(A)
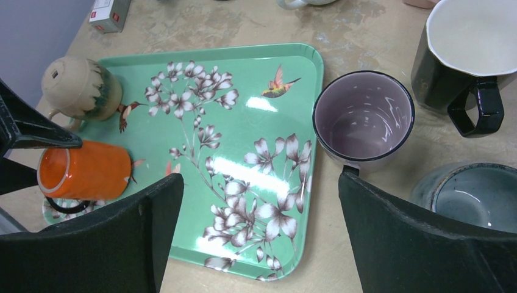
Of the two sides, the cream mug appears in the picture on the left.
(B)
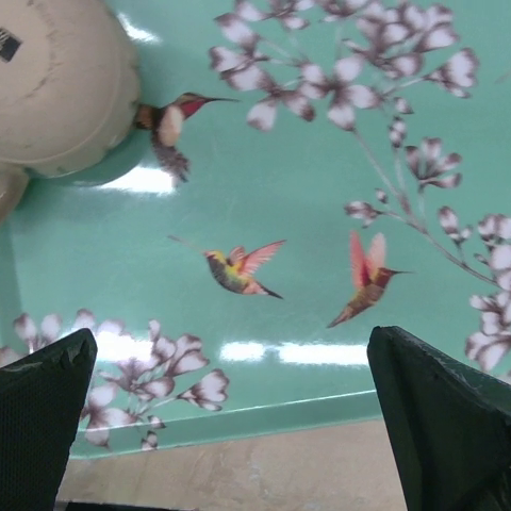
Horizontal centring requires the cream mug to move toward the right.
